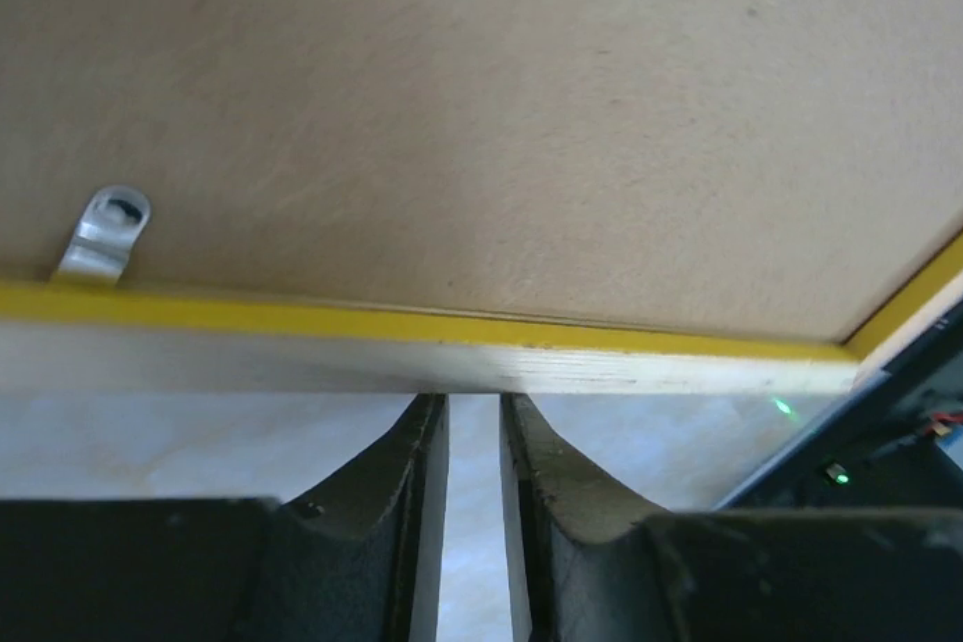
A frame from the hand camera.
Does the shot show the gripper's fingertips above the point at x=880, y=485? yes
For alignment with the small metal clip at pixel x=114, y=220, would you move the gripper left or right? left
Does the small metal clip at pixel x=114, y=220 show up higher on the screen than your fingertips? yes
